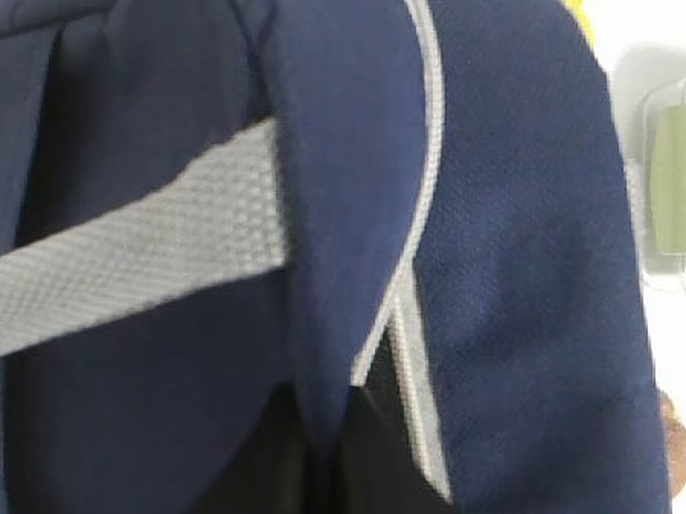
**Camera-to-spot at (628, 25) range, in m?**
0.487 m

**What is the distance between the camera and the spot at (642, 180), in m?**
0.481 m

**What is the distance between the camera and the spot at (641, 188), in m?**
0.480 m

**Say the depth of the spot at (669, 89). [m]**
0.490 m

